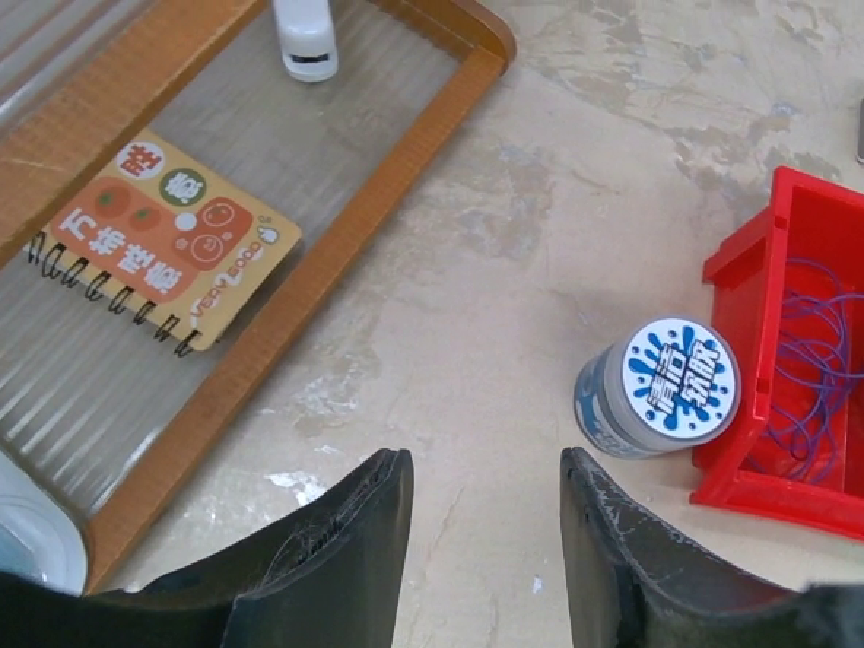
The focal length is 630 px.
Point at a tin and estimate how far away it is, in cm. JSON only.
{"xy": [658, 383], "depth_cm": 29.7}
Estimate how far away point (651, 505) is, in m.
0.354
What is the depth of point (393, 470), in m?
0.122
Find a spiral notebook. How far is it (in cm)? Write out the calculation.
Location: (167, 241)
Endpoints: (126, 303), (211, 169)
Span in pixels = sqrt((211 - 126)**2 + (303 - 169)**2) = 159 px
Real span ~ 7.9 cm
Depth = focal length * real span / span in pixels = 630 * 7.9 / 159 = 31.3 cm
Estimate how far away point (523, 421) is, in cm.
35.0
